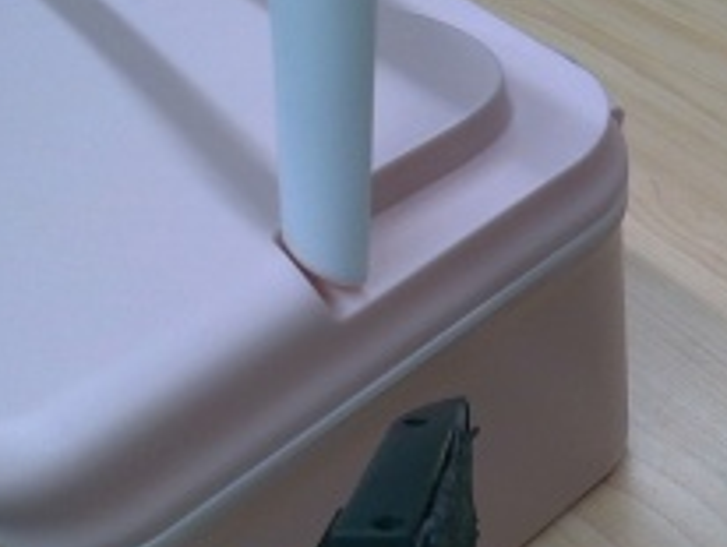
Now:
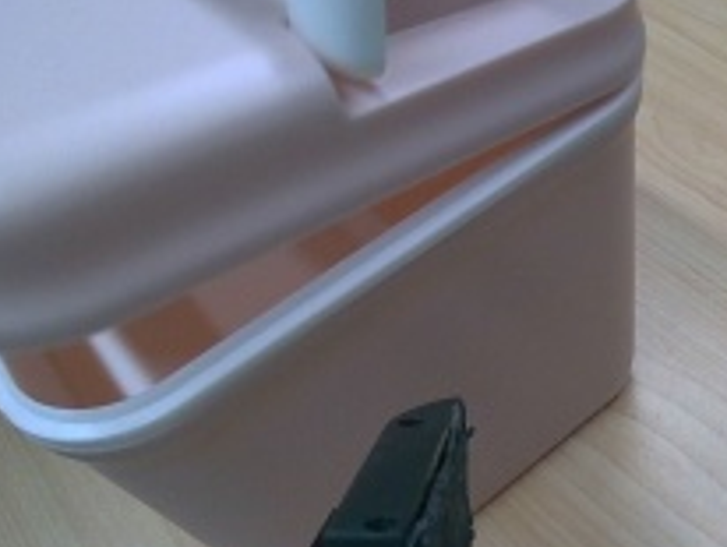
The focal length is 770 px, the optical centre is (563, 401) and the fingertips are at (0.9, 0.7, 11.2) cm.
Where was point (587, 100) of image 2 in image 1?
[568, 236]
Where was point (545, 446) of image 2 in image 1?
[540, 522]
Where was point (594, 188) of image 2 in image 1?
[581, 292]
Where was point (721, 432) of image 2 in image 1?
[715, 507]
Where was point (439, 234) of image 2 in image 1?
[426, 353]
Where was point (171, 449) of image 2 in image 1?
out of view
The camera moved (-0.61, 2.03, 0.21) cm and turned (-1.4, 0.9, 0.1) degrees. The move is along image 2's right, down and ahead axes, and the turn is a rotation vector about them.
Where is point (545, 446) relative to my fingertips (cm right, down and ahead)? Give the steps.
Same point in image 1: (540, 522)
Lens distortion: small
With the camera's turn undone = (540, 522) rotated by (1.4, -0.9, -0.1) degrees = (528, 503)
Disparity in y = 503 - 446 = 57 px
Pixels from centre = 503 - 401 = 102 px
Depth = (focal length × move down - pixels from centre × move ahead) / disparity = (770 × 2.03 - 102 × 0.21) / 57 = (1563.1 - 21.42) / 57 = 1541.68 / 57 = 27.0 cm
Right of the camera = (x - centre x) × depth / focal length = (545 - 563) × 27.0 / 770 = -0.6 cm
Down from the camera = (y - centre y) × depth / focal length = (446 - 401) × 27.0 / 770 = 1.6 cm
Offset = (right, down, depth) - fingertips = (-0.6, 1.6, 27.0) - (0.9, 0.7, 11.2) = (-1.5, 0.9, 15.8) cm
Between the fingers? no
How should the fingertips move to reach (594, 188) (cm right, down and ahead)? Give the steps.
Same point in image 1: (581, 292)
Lens distortion: small
With the camera's turn undone = (581, 292) rotated by (1.4, -0.9, -0.1) degrees = (569, 273)
Disparity in y = 273 - 188 = 85 px
Pixels from centre = 273 - 401 = -128 px
Depth = (focal length × move down - pixels from centre × move ahead) / disparity = (770 × 2.03 - (-128) × 0.21) / 85 = (1563.1 - (-26.88)) / 85 = 1589.98 / 85 = 18.7 cm
Right of the camera = (x - centre x) × depth / focal length = (594 - 563) × 18.7 / 770 = 0.8 cm
Down from the camera = (y - centre y) × depth / focal length = (188 - 401) × 18.7 / 770 = -5.2 cm
Offset = (right, down, depth) - fingertips = (0.8, -5.2, 18.7) - (0.9, 0.7, 11.2) = (-0.1, -5.9, 7.5) cm
Between the fingers? no
